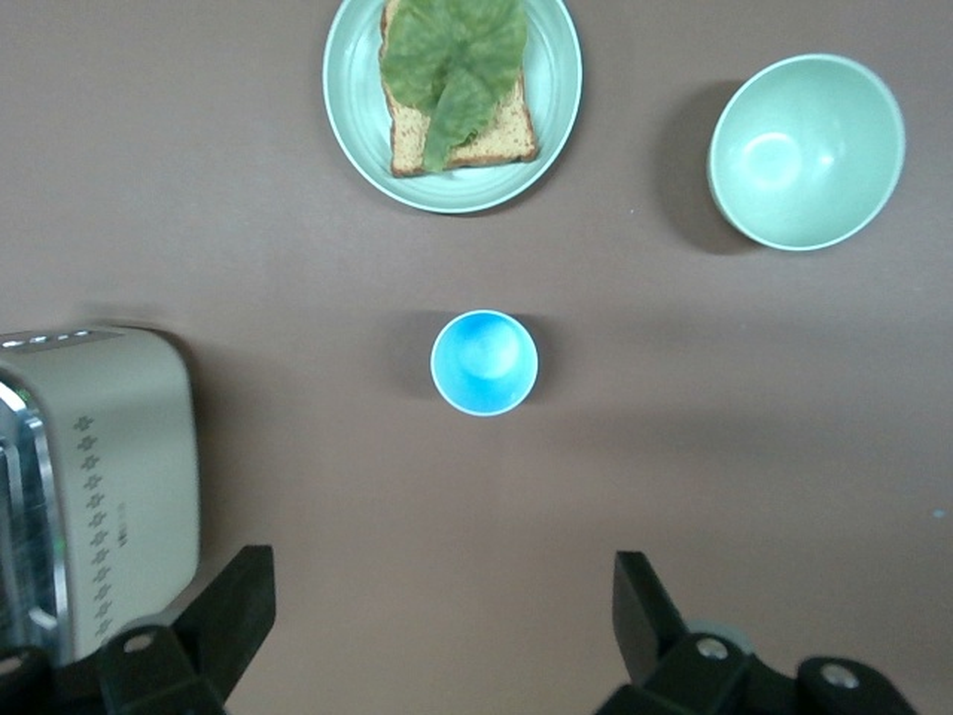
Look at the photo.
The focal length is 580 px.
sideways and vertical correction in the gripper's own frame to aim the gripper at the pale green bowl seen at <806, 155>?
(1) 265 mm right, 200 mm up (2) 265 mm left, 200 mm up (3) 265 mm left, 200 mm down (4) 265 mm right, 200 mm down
(1) 265 mm right, 200 mm up
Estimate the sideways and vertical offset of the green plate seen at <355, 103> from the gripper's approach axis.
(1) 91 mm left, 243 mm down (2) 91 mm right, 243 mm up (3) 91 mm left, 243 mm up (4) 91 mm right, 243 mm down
(3) 91 mm left, 243 mm up
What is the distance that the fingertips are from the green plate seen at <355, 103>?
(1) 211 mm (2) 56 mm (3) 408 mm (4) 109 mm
(3) 408 mm
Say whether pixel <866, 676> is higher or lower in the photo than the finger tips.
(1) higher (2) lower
(2) lower
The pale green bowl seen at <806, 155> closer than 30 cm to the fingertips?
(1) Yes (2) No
(2) No
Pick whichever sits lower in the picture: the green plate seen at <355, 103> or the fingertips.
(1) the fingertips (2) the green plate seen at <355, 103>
(1) the fingertips
